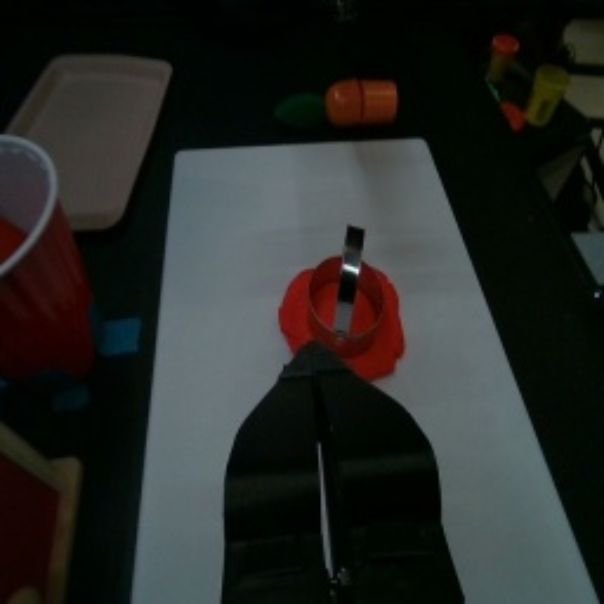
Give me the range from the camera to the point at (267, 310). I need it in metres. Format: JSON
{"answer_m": 0.299}
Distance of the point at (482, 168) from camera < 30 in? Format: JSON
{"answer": true}
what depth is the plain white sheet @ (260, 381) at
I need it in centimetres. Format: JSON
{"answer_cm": 27.2}
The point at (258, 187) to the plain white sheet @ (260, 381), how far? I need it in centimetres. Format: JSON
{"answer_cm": 15.5}
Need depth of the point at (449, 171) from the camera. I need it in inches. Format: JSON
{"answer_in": 14.9}
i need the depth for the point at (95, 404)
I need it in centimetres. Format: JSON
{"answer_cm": 26.1}
